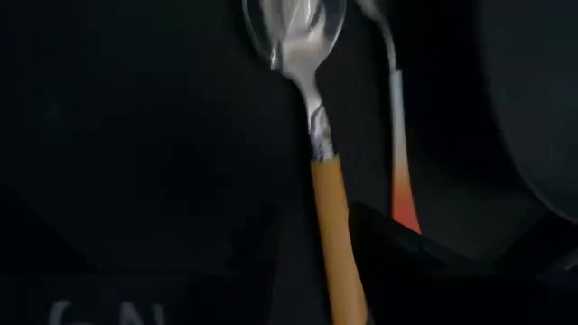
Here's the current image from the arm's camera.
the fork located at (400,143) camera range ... 0.148 meters
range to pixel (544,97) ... 0.186 meters
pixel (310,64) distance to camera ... 0.122 meters
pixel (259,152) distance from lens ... 0.130 meters
